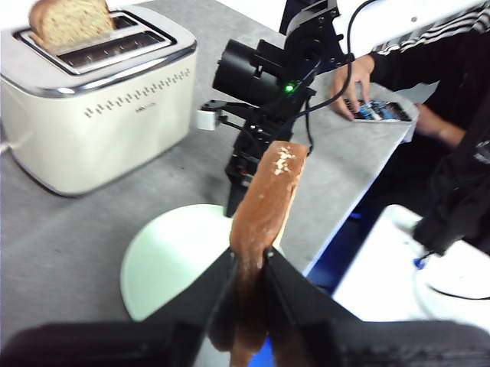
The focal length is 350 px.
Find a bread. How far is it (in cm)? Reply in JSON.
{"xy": [263, 199], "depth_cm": 12.5}
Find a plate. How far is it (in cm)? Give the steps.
Pixel: (172, 255)
Endpoints: (121, 291), (223, 211)
Apparent size = √((223 − 121)² + (291 − 211)²) = 130 px
True size ≈ 16.8 cm
Depth = focal length × true size ÷ apparent size = 350 × 16.8 ÷ 130 = 45.2 cm
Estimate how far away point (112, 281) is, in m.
0.42
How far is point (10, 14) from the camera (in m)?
0.74
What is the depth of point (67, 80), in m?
0.37
